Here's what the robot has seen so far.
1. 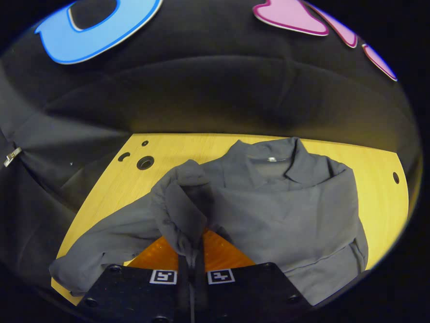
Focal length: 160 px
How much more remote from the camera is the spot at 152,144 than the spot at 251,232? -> About 0.238 m
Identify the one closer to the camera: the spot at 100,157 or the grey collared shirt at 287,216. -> The grey collared shirt at 287,216
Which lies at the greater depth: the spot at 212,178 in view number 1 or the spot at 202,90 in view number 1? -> The spot at 212,178 in view number 1
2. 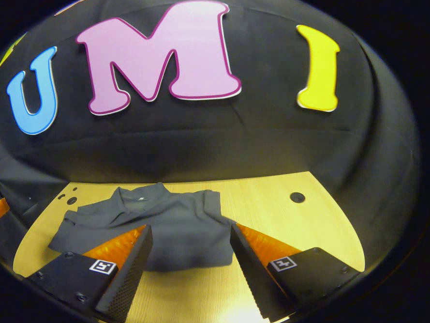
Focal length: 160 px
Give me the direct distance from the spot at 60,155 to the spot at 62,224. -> About 0.285 m
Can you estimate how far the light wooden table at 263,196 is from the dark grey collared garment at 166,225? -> About 0.303 m
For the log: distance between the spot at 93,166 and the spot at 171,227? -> About 0.367 m
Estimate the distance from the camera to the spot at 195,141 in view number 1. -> About 0.454 m
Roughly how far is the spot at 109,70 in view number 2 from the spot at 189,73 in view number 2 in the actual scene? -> About 0.168 m
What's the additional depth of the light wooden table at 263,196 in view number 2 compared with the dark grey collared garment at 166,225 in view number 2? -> About 0.111 m
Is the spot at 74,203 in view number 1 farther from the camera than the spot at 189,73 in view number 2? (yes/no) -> Yes
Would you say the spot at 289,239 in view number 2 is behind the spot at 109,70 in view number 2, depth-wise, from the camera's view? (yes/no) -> Yes
